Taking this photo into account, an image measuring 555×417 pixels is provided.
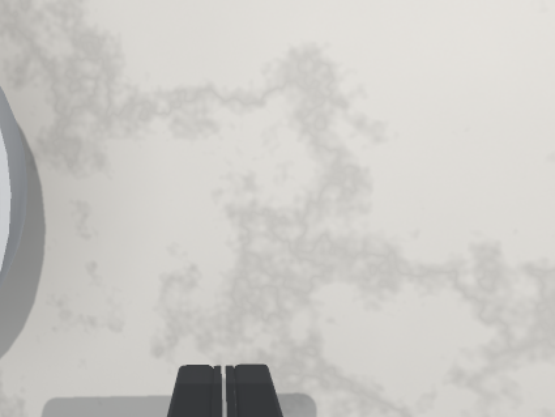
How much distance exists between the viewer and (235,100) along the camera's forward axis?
0.523 feet

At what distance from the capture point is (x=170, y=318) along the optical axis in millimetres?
173

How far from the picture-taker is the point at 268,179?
0.532 feet

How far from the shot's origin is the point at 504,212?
155 mm

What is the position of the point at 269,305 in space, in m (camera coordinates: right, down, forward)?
(-0.003, 0.028, 0.168)

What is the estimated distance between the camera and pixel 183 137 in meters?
0.163

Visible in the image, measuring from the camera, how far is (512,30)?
0.148 meters

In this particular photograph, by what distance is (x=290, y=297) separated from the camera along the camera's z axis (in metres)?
0.167

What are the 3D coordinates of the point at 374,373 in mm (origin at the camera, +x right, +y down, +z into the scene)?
(27, 47, 167)

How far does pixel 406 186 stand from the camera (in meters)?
0.158

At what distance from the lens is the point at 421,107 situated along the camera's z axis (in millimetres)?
154

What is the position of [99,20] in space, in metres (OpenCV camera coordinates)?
(-0.053, -0.056, 0.161)
